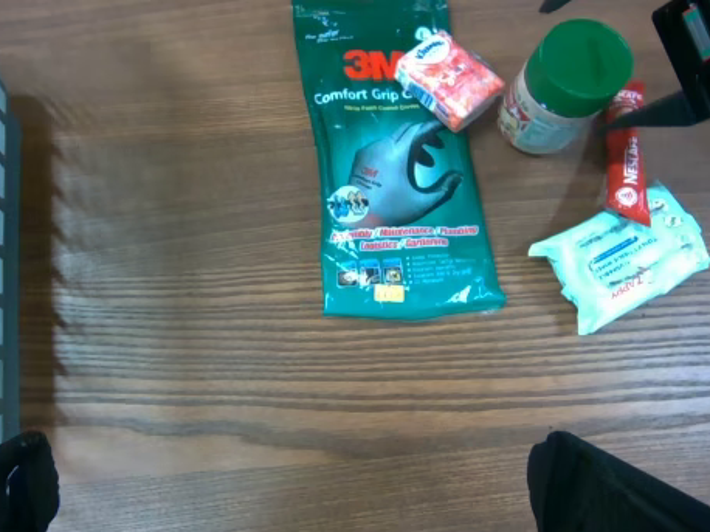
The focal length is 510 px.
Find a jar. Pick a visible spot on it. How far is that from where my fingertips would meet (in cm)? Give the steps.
Where the fingertips would meet: pixel (296, 458), depth ~ 9.5 cm
Jar: pixel (575, 72), depth ~ 34.6 cm
Ahead = object depth - fingertip depth = 34.6 - 9.5 = 25.1 cm
Right of the fingertips ~ 19.1 cm
Down from the fingertips ~ -17.8 cm
Distance = sqrt(ahead**2 + right**2 + down**2) = sqrt(25.1**2 + 19.1**2 + (-17.8)**2) = 36.2 cm
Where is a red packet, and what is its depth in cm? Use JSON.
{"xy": [625, 163], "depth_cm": 38.5}
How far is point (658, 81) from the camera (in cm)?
44.2
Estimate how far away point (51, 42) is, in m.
0.46
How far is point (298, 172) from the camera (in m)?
0.42
